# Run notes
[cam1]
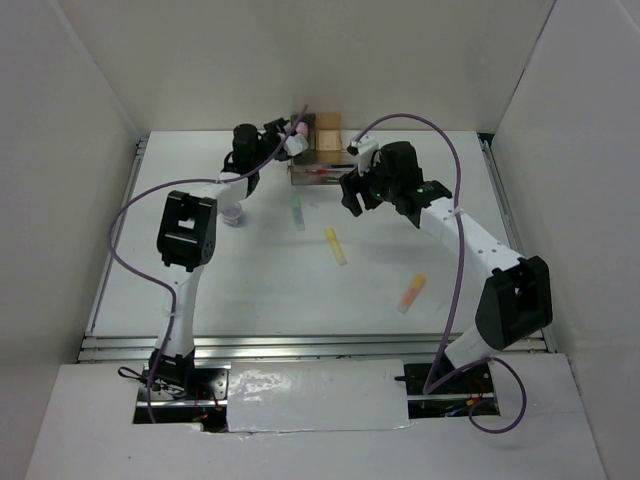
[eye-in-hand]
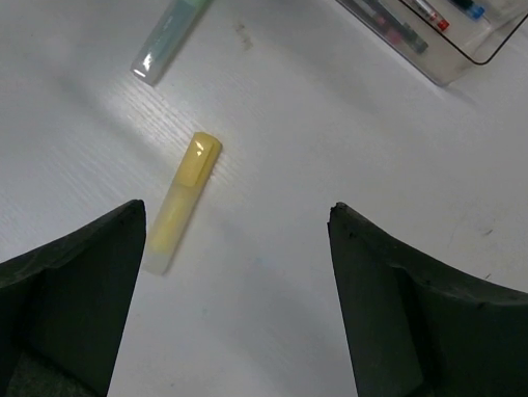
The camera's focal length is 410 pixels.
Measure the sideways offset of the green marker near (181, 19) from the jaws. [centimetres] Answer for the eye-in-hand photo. left by 5.4
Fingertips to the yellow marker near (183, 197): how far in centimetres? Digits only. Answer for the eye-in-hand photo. 17.9
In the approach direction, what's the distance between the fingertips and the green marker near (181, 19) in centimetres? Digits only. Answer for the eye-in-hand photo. 22.1
